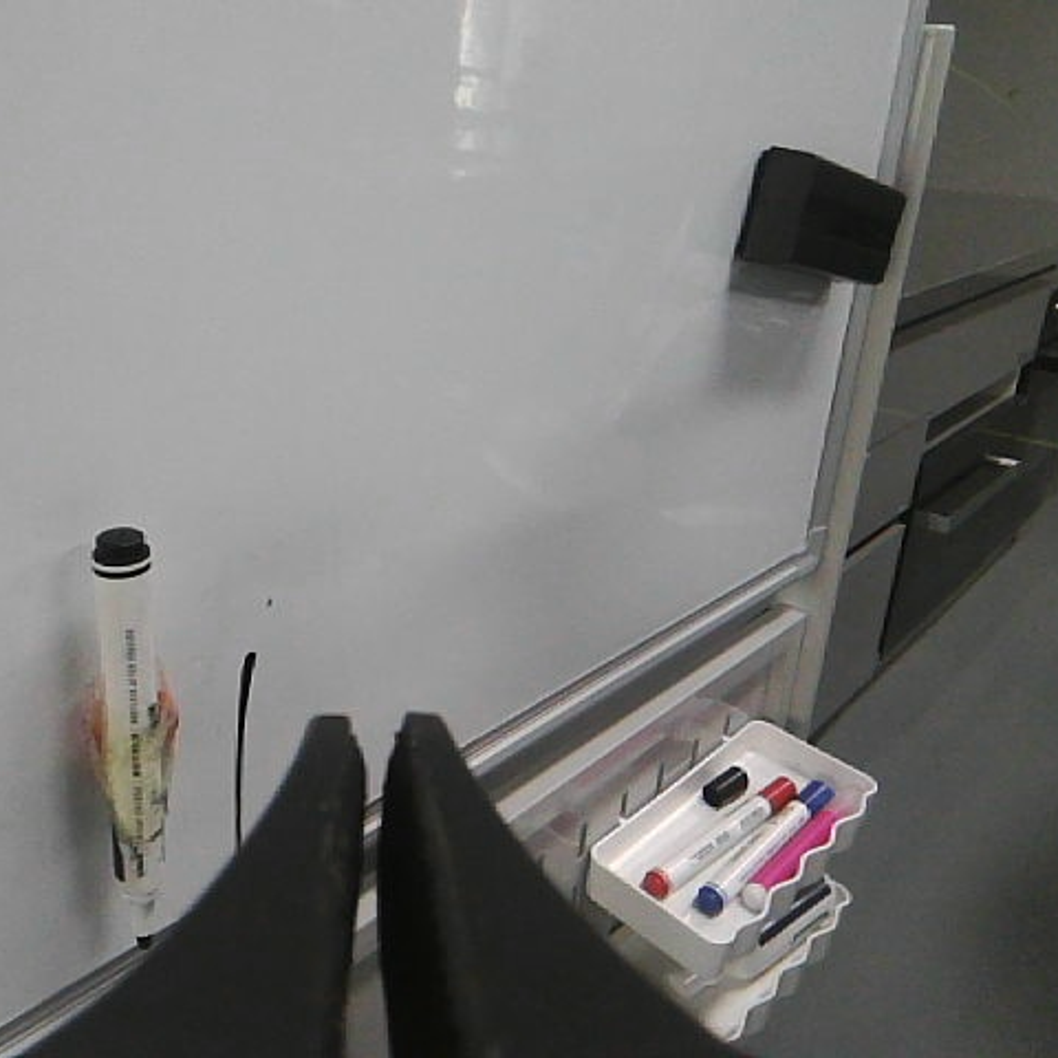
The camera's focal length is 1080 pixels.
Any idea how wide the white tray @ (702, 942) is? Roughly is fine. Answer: 9 cm
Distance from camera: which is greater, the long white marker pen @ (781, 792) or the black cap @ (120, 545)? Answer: the long white marker pen
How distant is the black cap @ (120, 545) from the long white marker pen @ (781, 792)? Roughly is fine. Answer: 54 cm
